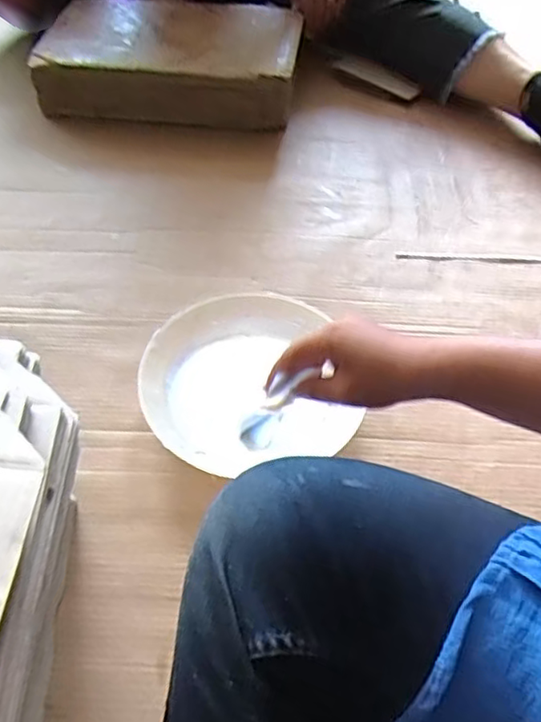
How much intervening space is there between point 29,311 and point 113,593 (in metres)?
0.35

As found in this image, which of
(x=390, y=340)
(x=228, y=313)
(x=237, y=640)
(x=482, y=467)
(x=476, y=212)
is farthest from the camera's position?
(x=476, y=212)

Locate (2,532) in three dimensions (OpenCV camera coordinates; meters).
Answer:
(-0.137, 0.087, 0.313)

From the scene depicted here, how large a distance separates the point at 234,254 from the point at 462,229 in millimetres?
306

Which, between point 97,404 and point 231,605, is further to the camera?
point 97,404

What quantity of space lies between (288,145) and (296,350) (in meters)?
0.52

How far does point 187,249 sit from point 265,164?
0.644ft

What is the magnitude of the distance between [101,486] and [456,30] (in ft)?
2.86

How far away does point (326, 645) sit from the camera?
12.87 inches

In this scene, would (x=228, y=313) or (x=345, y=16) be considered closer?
(x=228, y=313)

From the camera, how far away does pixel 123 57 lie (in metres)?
0.90

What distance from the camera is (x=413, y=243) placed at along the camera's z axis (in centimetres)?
79.6

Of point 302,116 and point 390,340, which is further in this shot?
point 302,116

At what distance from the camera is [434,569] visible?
34.3 cm

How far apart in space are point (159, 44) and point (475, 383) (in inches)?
30.39

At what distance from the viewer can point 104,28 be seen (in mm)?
948

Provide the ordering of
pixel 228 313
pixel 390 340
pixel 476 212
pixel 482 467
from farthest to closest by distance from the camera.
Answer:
pixel 476 212, pixel 228 313, pixel 482 467, pixel 390 340

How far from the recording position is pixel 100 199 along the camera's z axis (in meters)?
0.83

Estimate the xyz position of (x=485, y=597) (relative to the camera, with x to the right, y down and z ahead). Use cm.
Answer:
(11.6, 12.8, 33.6)

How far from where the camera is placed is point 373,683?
32.8 centimetres

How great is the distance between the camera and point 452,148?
932 mm

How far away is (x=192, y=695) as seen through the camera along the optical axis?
13.41 inches

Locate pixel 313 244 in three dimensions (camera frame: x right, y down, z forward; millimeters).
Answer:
(55, -149, 791)
